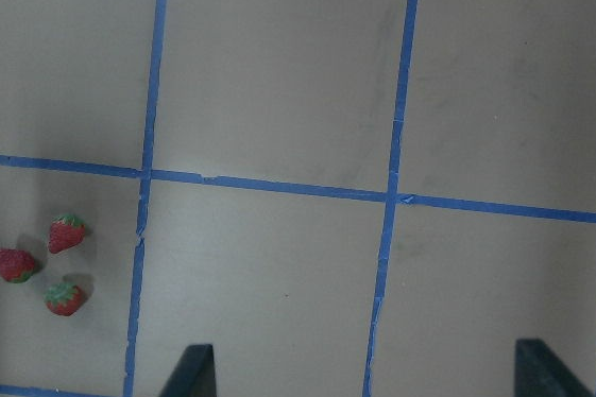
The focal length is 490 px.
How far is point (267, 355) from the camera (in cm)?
50.0
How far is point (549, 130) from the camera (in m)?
0.48
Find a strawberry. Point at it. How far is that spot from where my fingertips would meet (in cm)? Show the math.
Where the fingertips would meet: pixel (361, 353), depth: about 16.0 cm
Strawberry: pixel (66, 231), depth: about 46.2 cm
Ahead = object depth - fingertip depth = 46.2 - 16.0 = 30.2 cm
Right of the fingertips: about -25.4 cm
Down from the fingertips: about -0.5 cm
Distance = sqrt(ahead^2 + right^2 + down^2) = sqrt(30.2^2 + (-25.4)^2 + (-0.5)^2) = 39.5 cm
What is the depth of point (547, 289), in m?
0.49
